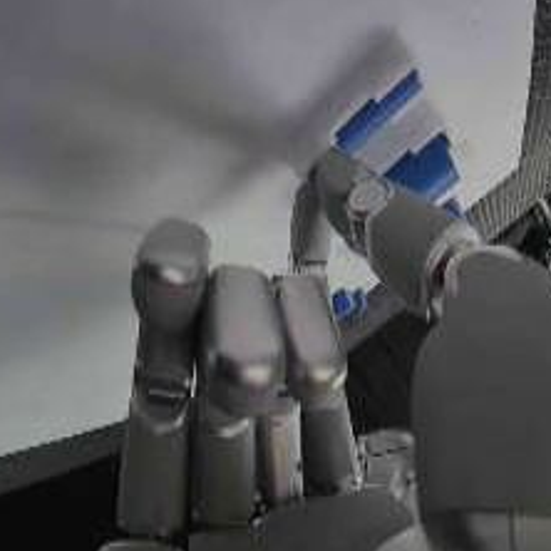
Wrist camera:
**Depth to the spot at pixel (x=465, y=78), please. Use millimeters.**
130

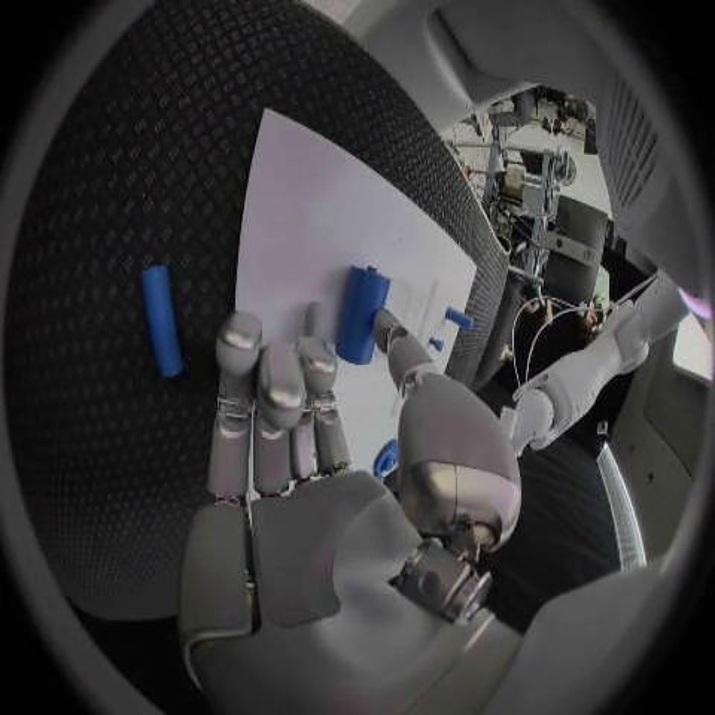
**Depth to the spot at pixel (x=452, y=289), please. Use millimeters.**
285

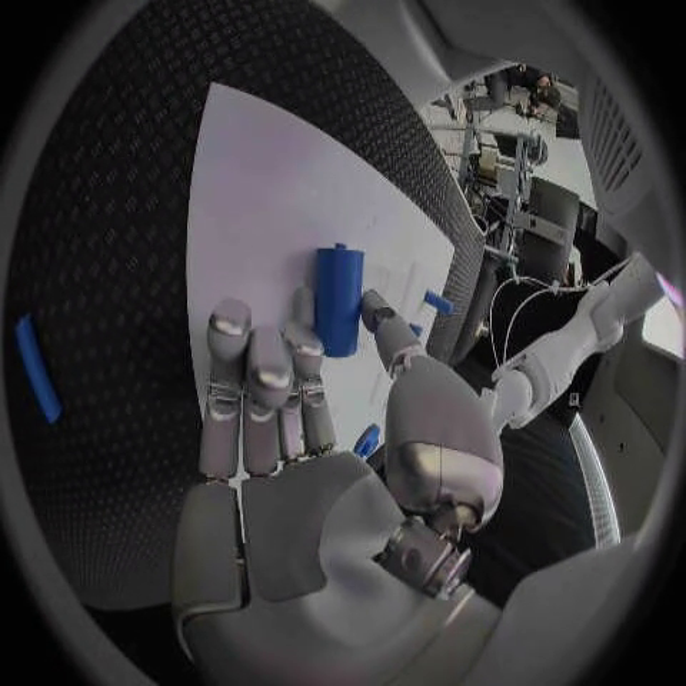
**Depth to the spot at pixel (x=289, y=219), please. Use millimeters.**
113

